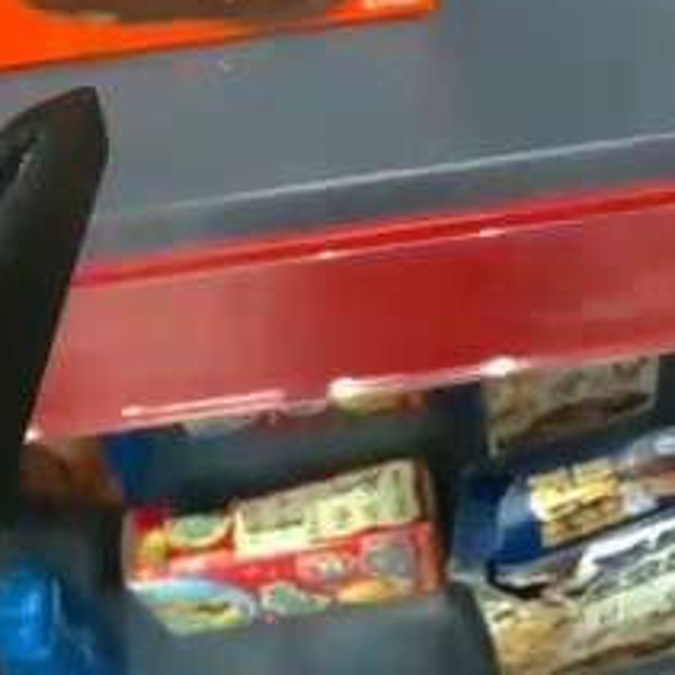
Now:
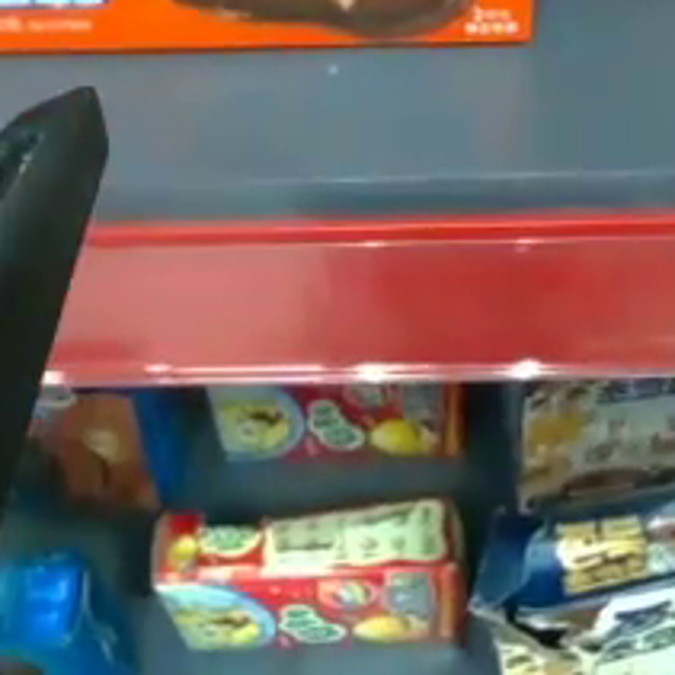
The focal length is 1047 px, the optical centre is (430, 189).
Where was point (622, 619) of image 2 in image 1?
[602, 563]
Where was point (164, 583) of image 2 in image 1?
[137, 581]
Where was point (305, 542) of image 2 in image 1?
[276, 521]
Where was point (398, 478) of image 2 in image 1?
[363, 437]
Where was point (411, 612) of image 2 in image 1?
[392, 573]
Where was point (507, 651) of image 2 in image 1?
[491, 607]
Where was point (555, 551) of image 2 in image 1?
[528, 504]
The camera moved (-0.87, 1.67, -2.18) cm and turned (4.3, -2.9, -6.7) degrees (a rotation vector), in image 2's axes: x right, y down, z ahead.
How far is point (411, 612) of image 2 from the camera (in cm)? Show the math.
Match in image 1: (392, 573)
Lens distortion: small
Without the rotation = (392, 573) rotated by (-4.3, 2.9, 6.7) degrees = (394, 660)
Parallax in y = 660 − 612 = 48 px
Pixels from centre = 660 − 189 = 471 px
Depth = (focal length × move down − pixels from centre × move ahead) ÷ parallax = (1047 × 1.67 − 471 × (-2.18)) ÷ 48 = (1748.49 − (-1026.78)) ÷ 48 = 2775.27 ÷ 48 = 57.8 cm
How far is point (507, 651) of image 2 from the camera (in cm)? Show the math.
Match in image 1: (491, 607)
Lens distortion: small
Without the rotation = (491, 607) rotated by (-4.3, 2.9, 6.7) degrees = (491, 710)
Parallax in y = 710 − 651 = 59 px
Pixels from centre = 710 − 189 = 521 px
Depth = (focal length × move down − pixels from centre × move ahead) ÷ parallax = (1047 × 1.67 − 521 × (-2.18)) ÷ 59 = (1748.49 − (-1135.78)) ÷ 59 = 2884.27 ÷ 59 = 48.9 cm
